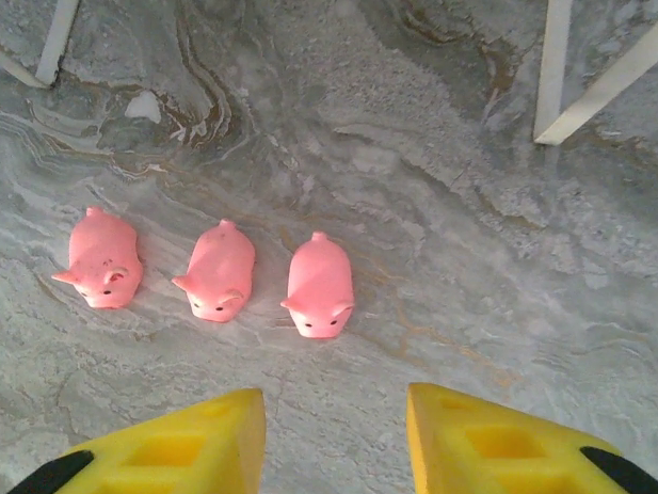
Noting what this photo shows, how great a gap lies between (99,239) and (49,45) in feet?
0.440

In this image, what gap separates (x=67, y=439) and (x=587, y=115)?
0.291 metres

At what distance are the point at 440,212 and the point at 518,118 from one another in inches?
2.63

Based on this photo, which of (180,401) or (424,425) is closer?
(424,425)

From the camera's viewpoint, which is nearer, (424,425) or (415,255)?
(424,425)

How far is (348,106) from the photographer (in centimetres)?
22.8

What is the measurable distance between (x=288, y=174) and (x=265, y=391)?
4.42 inches

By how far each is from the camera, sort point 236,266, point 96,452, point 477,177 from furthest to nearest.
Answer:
point 477,177
point 236,266
point 96,452

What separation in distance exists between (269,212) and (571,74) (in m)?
0.179

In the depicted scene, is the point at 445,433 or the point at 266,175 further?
the point at 266,175

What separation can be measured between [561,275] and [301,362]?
5.40 inches

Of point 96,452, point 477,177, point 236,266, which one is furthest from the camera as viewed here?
point 477,177

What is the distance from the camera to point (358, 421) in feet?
0.662

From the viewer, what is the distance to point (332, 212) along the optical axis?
219 millimetres

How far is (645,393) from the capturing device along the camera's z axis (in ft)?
0.642

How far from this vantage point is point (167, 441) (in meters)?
0.072

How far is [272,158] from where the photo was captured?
8.89 inches

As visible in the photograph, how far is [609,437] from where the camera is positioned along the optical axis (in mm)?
194

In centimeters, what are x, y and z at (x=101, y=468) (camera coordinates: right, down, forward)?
(-3.3, 3.2, 6.0)

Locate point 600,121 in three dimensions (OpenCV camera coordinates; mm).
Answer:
(144, -67, 218)

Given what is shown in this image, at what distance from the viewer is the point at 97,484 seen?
0.057 meters

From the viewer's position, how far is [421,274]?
0.692 ft

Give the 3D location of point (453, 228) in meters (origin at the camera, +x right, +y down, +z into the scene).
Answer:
(0.064, -0.009, 0.214)
